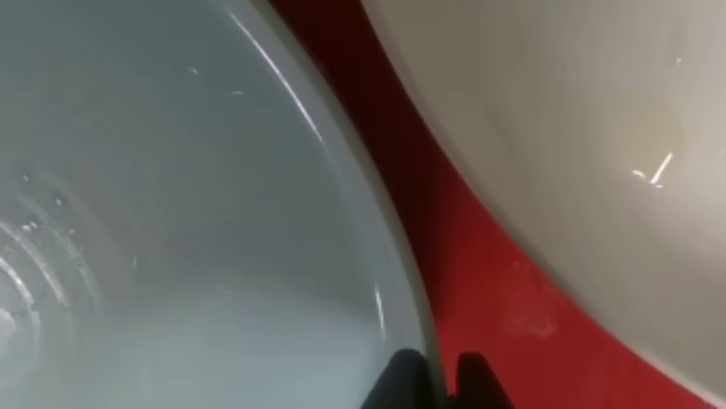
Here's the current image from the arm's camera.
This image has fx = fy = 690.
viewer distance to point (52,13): 4.1 in
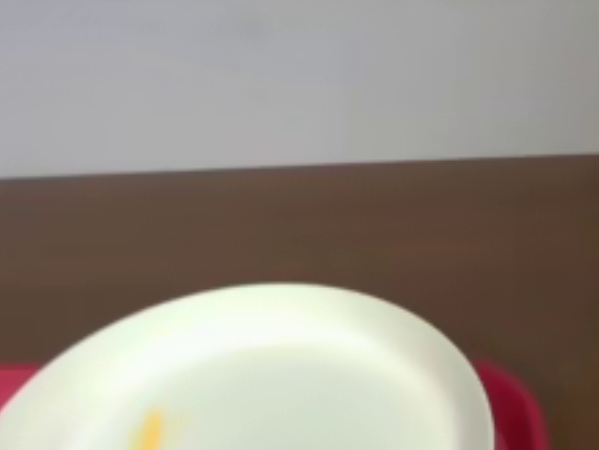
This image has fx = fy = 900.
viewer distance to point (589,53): 23.0 in
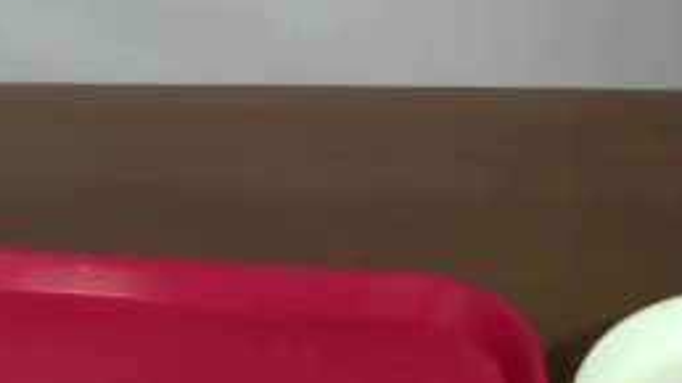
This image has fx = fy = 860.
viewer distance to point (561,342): 15.0 in
